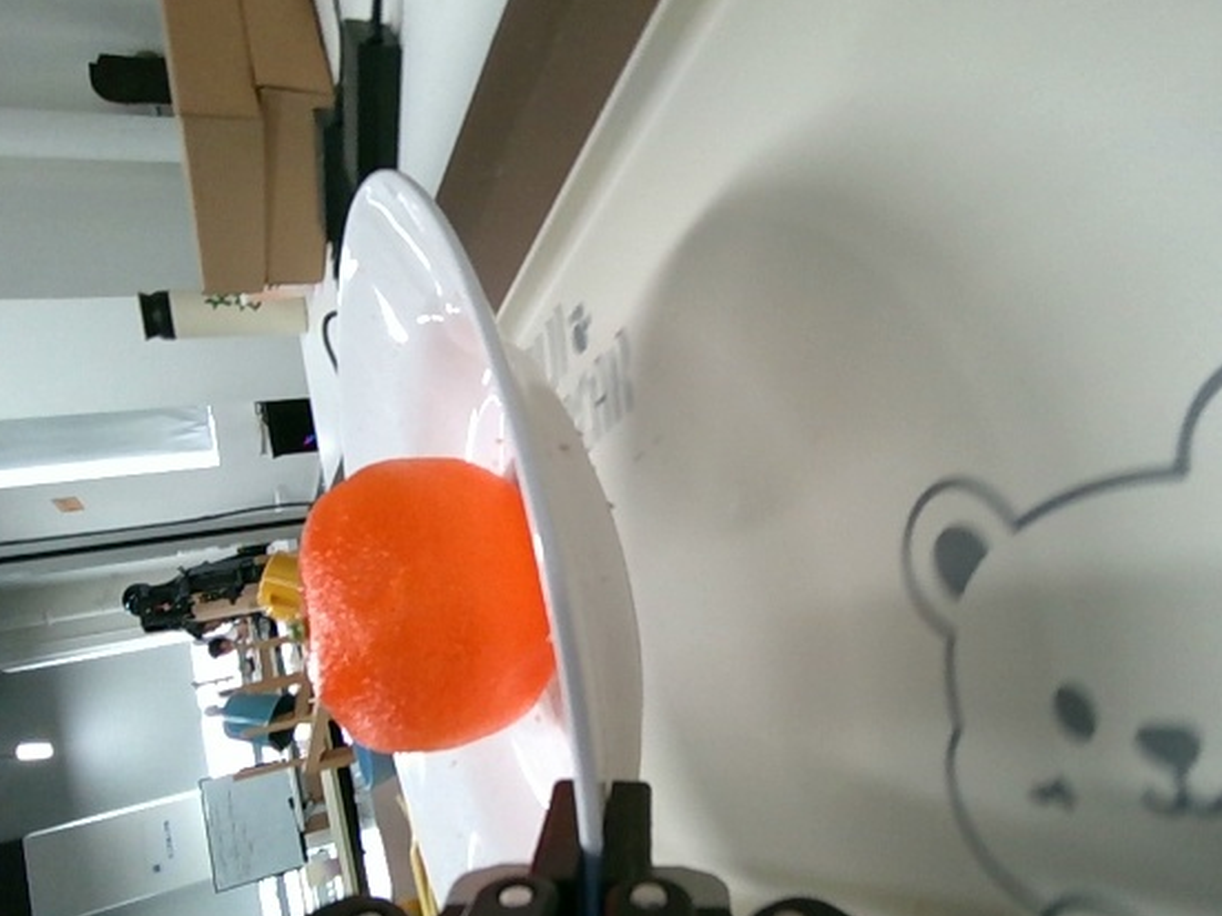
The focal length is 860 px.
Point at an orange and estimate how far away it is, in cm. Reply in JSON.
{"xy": [429, 630], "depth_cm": 17.5}
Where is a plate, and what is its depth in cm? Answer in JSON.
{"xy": [433, 384], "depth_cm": 23.1}
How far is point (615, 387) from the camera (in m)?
0.293
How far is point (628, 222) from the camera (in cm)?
27.1
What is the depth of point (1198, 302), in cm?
12.3
